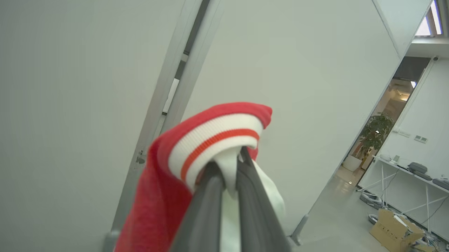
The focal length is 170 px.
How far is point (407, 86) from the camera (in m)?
3.362
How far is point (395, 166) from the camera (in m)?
2.596
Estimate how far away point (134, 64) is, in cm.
35.2
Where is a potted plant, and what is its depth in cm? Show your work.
Position in the image: (377, 127)
Endpoints: (352, 171), (386, 113)
Span in pixels = sqrt((386 - 352)^2 + (171 - 113)^2) = 67 px
True span: about 138.0 cm
Depth = focal length * true span / span in pixels = 170 * 138.0 / 67 = 350.1 cm
